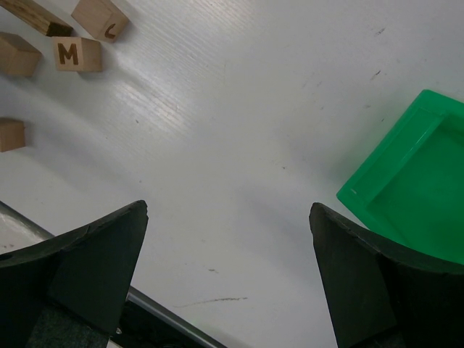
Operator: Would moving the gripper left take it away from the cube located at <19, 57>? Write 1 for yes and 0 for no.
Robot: 0
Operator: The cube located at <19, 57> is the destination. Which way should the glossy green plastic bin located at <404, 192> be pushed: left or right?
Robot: left
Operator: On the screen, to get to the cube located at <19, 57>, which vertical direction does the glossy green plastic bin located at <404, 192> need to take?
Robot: up
